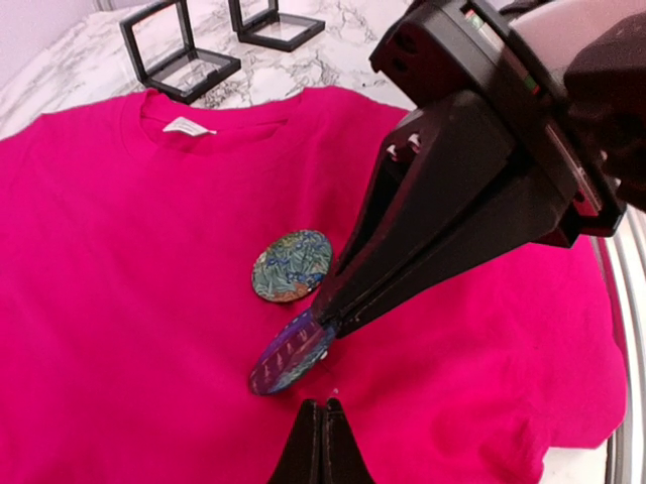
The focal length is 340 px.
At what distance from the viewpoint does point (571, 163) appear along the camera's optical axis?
85 mm

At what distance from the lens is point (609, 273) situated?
7.54 inches

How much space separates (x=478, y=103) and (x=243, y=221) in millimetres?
147

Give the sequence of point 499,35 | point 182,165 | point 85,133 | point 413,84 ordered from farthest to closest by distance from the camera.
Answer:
point 85,133 → point 182,165 → point 413,84 → point 499,35

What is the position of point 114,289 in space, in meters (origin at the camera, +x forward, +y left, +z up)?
(0.172, 0.118, -0.030)

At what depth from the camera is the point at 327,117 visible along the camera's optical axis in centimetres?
24.2

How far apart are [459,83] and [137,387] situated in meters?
0.18

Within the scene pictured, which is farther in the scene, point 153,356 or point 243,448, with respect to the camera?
point 153,356

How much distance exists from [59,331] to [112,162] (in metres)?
0.13

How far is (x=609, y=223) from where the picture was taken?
0.09 metres

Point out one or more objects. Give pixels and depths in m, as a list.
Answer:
- oval blue-purple brooch (293, 351): 0.112 m
- shirt (121, 303): 0.168 m

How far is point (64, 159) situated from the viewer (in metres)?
0.23

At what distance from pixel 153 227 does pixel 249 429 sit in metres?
0.13

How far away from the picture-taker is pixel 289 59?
29.6 centimetres

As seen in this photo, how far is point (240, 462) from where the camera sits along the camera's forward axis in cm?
12.9

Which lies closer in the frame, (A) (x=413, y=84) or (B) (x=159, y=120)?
(A) (x=413, y=84)

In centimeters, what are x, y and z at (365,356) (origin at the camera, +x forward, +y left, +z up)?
(15.0, -2.1, -5.4)

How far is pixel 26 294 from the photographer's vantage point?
16.8 centimetres
